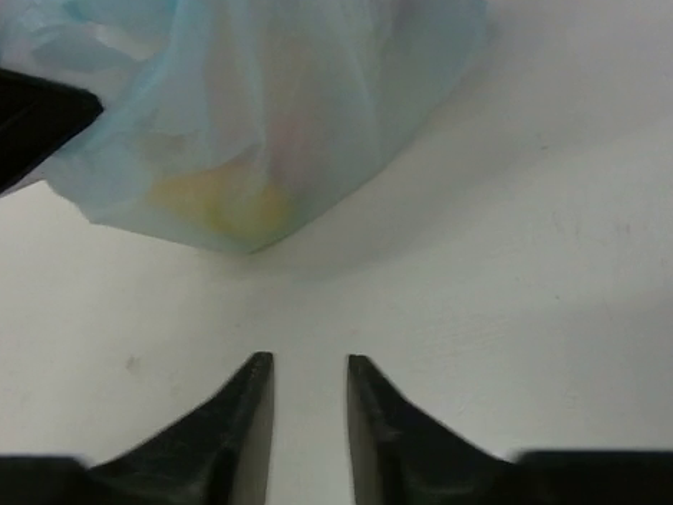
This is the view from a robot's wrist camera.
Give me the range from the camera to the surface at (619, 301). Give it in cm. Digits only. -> 30.5
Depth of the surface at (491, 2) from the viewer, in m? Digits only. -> 0.441
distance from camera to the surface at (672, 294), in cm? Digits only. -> 29.4
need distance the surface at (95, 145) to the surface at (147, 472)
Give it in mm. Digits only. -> 270
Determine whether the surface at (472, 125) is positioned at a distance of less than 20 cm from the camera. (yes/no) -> No
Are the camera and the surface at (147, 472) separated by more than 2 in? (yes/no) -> Yes
